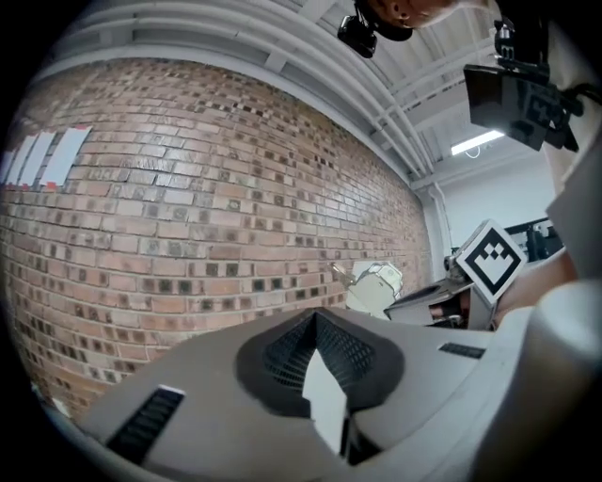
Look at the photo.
**how far away is the point at column 353, row 158 from the camera in this shot**
1.058 metres

**how far away is the point at column 431, row 256 from the camera in this shot**
2.253 metres

**how far away is the point at column 302, row 301 from the camera in this shot**
0.584 metres

**how far away is the point at column 421, row 317 from the camera in this shot**
0.131 metres

**how far away is the point at column 274, row 265 from the camera in this shot**
0.547 metres

